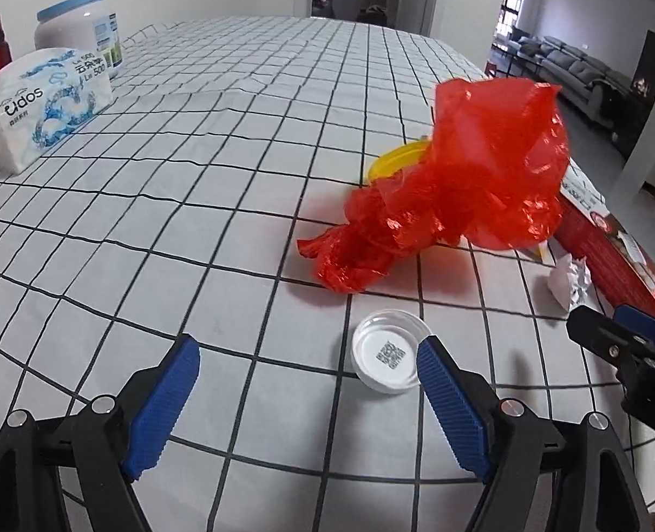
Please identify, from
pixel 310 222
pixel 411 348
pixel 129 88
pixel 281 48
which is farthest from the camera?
pixel 281 48

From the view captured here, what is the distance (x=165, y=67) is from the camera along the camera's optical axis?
41.0cm

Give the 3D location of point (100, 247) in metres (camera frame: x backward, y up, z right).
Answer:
(-0.174, 0.010, -0.142)

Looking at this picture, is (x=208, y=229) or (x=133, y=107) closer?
(x=208, y=229)

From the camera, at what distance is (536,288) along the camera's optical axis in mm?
191

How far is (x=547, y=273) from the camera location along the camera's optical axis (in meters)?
0.201

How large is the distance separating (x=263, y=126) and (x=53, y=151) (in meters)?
0.228

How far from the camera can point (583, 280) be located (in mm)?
172

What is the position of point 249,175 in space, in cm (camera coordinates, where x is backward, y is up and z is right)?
(-23.2, 6.6, -5.7)

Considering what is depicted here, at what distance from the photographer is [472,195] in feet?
0.478

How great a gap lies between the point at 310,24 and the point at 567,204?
783 mm

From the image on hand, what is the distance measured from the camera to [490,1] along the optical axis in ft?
4.519

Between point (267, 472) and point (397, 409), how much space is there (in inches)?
2.44

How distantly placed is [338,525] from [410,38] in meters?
0.942

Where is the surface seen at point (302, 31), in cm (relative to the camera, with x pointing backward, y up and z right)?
(-61.5, 53.1, -5.0)

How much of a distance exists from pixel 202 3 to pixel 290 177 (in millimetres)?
1176

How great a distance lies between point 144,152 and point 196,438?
0.777 feet

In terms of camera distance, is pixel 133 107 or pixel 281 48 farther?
pixel 281 48

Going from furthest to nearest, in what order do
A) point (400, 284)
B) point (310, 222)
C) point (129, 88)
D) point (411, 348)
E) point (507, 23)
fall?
point (507, 23), point (129, 88), point (310, 222), point (400, 284), point (411, 348)

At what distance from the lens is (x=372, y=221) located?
15.9cm

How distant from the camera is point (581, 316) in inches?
5.19

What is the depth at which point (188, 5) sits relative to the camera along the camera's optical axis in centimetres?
78.1
